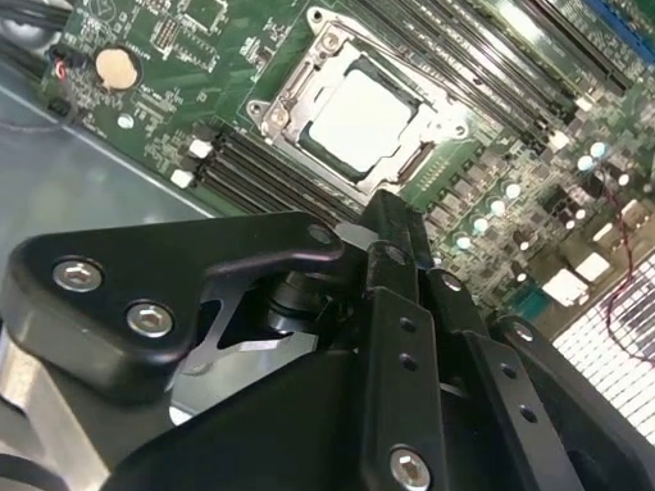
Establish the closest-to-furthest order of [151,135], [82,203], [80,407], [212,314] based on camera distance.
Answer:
[80,407], [212,314], [82,203], [151,135]

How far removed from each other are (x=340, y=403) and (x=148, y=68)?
9.50 inches

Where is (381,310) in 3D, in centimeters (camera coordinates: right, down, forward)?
(1.0, 1.2, 9.2)

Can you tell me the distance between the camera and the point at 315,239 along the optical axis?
11.2 centimetres

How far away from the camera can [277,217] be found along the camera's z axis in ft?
0.36

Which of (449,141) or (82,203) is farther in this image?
(449,141)

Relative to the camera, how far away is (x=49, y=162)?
248mm

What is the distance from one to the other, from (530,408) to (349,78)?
0.685ft

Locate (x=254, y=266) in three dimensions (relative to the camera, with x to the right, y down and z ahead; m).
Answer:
(-0.014, 0.004, 0.096)

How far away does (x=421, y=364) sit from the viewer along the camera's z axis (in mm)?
83

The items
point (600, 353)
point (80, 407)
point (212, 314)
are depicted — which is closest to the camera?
point (80, 407)

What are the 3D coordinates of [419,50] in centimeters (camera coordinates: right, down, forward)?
(4.7, -9.9, 25.5)

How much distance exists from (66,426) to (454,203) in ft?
0.82

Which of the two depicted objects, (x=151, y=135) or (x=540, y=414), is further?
(x=151, y=135)

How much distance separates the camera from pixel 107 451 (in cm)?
6.4

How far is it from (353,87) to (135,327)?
214mm

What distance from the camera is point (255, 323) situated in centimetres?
11.1

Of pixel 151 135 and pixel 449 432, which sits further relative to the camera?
pixel 151 135

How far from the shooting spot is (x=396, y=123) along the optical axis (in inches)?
10.54

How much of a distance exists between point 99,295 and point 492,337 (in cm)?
8.2

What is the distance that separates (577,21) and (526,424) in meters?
0.24

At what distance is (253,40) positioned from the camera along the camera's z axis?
25.8 cm

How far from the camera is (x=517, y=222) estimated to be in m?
0.30
